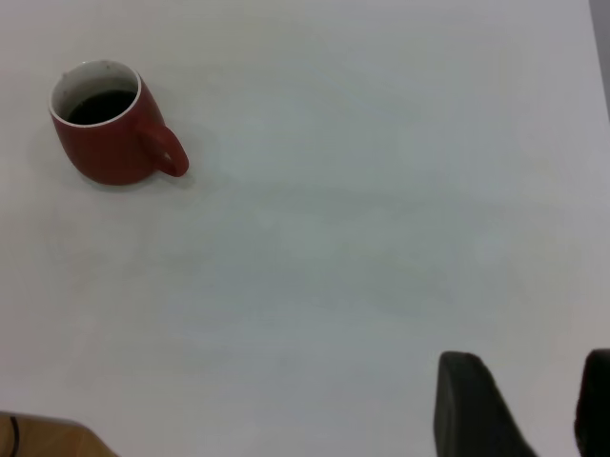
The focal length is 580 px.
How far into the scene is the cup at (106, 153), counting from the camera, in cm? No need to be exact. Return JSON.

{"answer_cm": 53}

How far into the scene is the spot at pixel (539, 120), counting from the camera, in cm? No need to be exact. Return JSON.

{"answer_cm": 63}

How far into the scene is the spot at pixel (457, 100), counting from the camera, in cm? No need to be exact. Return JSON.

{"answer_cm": 64}

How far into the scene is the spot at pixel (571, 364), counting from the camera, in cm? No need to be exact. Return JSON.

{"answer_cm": 50}

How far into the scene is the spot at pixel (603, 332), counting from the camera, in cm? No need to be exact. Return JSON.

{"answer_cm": 51}

